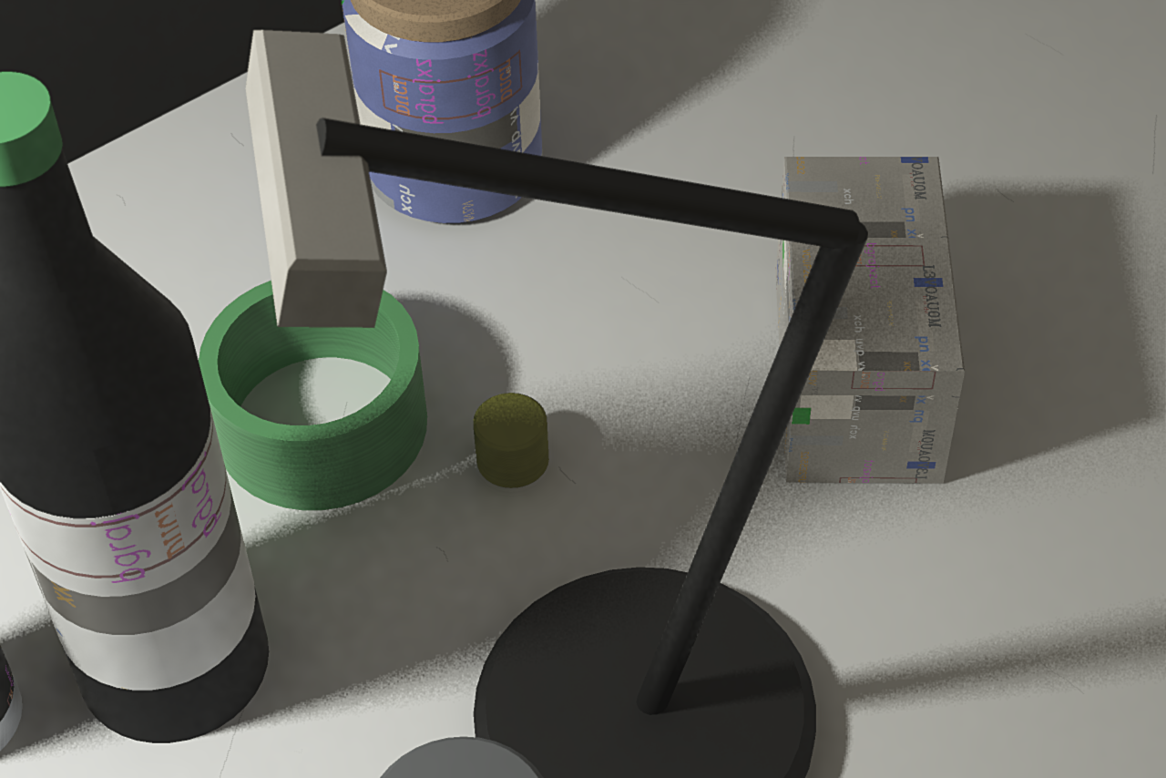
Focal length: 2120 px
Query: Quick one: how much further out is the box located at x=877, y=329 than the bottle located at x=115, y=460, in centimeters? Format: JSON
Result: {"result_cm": 16.3}
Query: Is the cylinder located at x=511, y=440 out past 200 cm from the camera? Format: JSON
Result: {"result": false}
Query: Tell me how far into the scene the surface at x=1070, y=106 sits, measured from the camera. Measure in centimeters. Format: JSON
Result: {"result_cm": 103.4}
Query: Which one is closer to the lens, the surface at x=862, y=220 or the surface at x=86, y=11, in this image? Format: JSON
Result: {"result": "surface at x=862, y=220"}
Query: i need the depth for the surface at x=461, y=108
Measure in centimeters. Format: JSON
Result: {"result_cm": 93.0}
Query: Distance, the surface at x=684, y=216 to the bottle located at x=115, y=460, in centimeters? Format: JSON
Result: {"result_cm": 21.4}
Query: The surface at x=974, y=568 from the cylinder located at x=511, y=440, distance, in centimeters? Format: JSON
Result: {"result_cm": 19.7}
